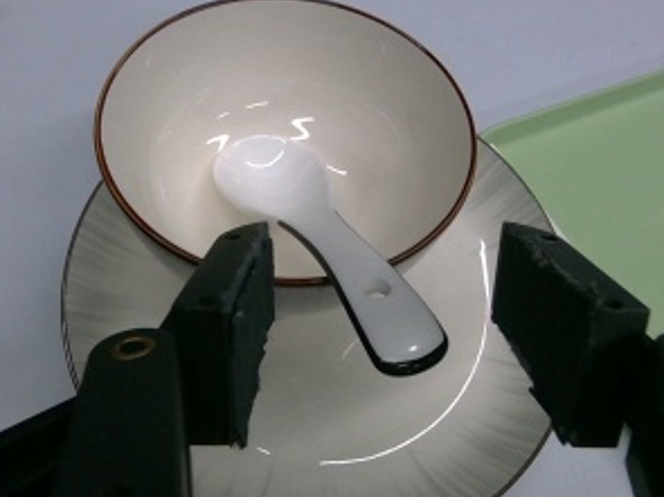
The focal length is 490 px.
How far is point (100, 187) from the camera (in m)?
0.17
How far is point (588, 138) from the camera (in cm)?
27.1
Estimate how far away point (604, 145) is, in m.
0.27
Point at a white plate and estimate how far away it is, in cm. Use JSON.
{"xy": [361, 435], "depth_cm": 17.1}
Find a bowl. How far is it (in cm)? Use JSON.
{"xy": [280, 66], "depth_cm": 18.7}
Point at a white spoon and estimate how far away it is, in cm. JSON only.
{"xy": [271, 178], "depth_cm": 19.7}
